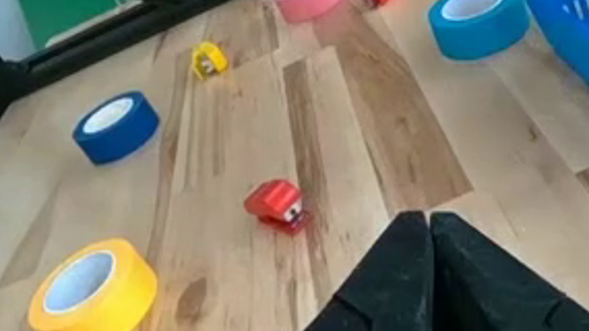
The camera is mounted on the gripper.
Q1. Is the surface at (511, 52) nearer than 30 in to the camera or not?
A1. Yes.

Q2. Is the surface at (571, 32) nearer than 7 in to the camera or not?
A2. No.

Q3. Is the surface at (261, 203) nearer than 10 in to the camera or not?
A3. No.

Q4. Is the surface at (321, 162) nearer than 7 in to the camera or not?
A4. No.

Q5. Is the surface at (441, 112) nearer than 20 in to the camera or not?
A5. Yes.

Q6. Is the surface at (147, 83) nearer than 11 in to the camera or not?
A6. No.

